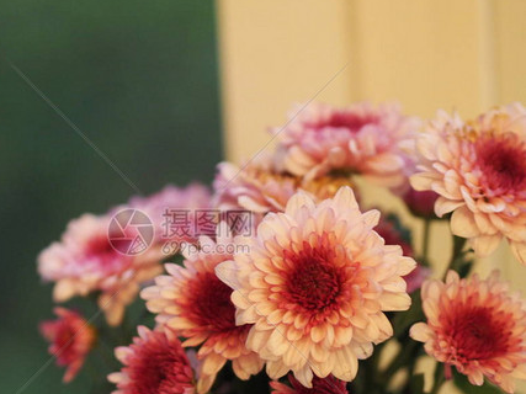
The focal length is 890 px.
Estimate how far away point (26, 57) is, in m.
0.386
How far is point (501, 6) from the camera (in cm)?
35.6
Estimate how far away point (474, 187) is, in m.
0.248
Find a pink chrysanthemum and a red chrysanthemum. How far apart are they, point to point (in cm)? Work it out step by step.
Pink chrysanthemum: pixel (315, 286), depth ≈ 23.7 cm
Red chrysanthemum: pixel (203, 310), depth ≈ 25.2 cm
Offset in the image plane ≈ 3.0 cm
Depth offset = 25.2 − 23.7 = 1.5 cm
Distance = √(offset in the image plane² + depth offset²) = √(3.0² + 1.5²) = 3.4 cm
